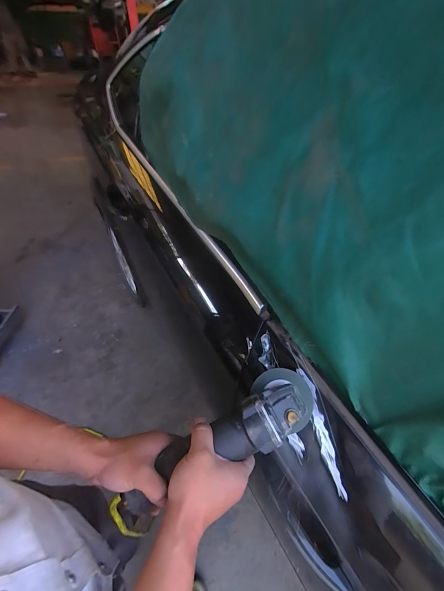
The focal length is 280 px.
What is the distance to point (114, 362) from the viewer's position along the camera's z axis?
59.04 inches

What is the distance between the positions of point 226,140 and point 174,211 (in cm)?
123.8

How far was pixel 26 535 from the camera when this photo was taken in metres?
0.247

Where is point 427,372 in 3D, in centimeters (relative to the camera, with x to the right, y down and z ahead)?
(23.9, 9.0, 32.4)

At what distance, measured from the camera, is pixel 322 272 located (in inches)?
14.51

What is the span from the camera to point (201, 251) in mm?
1881

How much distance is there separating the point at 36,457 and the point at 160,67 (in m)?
0.782

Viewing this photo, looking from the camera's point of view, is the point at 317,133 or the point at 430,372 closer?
the point at 430,372

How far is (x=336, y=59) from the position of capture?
0.395 m

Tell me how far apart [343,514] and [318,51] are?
0.668m

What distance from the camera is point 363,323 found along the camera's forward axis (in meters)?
0.360

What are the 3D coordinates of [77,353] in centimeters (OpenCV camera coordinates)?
(-78.8, 31.8, 152.2)

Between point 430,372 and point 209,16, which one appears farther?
point 209,16

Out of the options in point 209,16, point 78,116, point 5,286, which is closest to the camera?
point 209,16

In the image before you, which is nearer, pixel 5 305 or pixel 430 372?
pixel 430 372

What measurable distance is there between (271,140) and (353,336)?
0.345 metres

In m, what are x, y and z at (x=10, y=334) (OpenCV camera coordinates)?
(-1.172, 0.216, 1.542)

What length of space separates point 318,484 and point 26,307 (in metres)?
1.799

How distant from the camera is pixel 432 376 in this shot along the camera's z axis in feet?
1.049

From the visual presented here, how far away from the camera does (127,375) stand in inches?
54.72

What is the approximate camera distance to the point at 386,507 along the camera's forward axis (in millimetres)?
648

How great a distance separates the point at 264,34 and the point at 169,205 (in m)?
1.261

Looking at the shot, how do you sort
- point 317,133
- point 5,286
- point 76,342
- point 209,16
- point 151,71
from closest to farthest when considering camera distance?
point 317,133
point 209,16
point 151,71
point 76,342
point 5,286
